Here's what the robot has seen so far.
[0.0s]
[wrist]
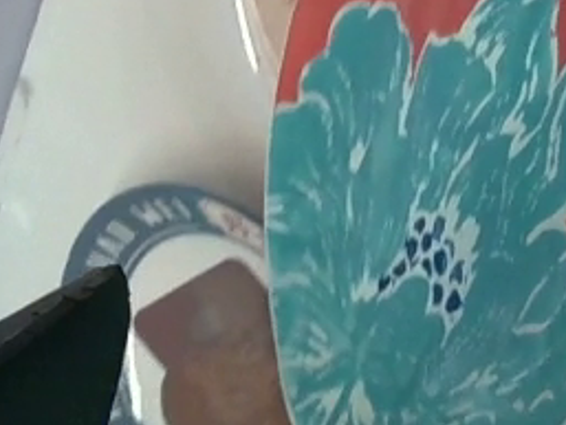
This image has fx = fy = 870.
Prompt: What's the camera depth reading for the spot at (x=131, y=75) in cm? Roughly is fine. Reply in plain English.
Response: Depth: 39 cm.

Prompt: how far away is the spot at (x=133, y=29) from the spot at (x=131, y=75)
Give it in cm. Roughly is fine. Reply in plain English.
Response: roughly 2 cm

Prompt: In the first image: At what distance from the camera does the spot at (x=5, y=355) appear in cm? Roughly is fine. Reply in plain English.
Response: Approximately 11 cm.

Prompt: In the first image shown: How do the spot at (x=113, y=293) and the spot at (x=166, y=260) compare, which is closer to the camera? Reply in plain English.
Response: It's the spot at (x=113, y=293).

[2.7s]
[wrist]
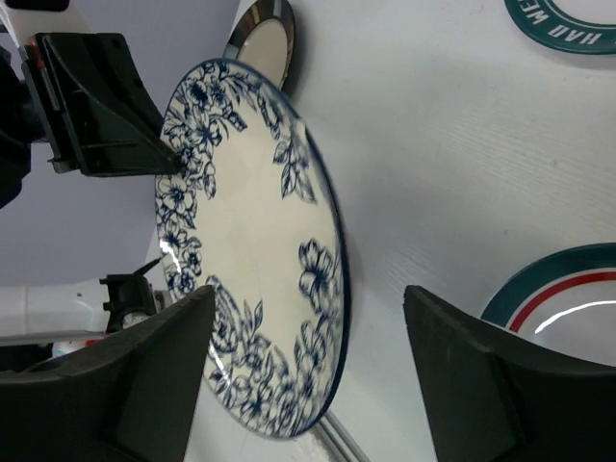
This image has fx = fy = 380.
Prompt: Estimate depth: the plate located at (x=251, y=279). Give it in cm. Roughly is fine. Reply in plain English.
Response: Close to 22 cm.

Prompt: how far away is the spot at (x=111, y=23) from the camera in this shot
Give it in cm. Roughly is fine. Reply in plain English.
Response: 64 cm.

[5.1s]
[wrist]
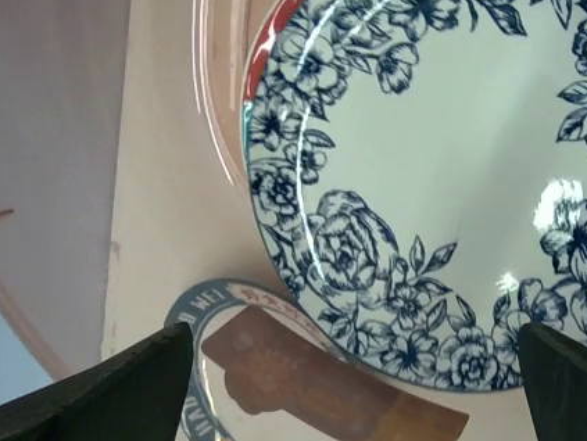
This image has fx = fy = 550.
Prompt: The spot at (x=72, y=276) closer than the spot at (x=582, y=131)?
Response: No

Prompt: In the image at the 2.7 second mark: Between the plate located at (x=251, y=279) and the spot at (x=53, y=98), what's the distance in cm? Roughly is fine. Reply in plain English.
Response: 20 cm

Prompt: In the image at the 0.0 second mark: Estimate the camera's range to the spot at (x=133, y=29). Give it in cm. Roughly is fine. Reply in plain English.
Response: It's roughly 38 cm from the lens.

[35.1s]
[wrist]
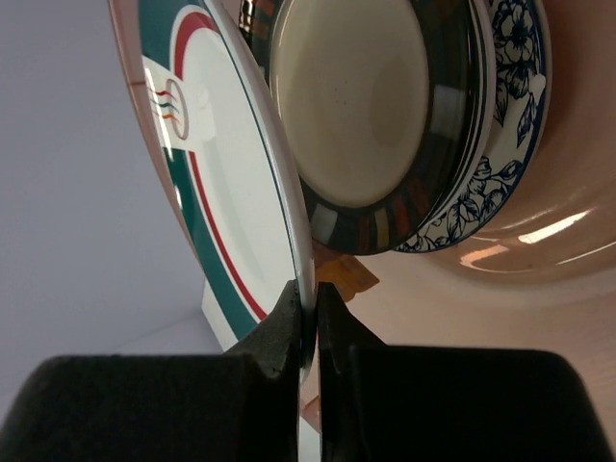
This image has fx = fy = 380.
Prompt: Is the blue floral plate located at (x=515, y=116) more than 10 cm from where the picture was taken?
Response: Yes

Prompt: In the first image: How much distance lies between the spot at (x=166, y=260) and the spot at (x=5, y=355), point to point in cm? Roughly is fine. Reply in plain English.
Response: Straight line: 29 cm.

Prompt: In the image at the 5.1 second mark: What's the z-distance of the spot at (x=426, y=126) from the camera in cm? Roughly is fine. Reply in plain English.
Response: It's 26 cm away.

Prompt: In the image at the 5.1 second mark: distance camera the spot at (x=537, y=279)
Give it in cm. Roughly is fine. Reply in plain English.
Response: Somewhere near 24 cm.

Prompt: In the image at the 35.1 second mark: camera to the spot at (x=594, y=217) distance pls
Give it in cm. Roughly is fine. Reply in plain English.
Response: 21 cm or so.

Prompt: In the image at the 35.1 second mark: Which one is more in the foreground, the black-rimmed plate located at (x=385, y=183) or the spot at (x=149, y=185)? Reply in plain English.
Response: Pretty sure it's the black-rimmed plate located at (x=385, y=183).

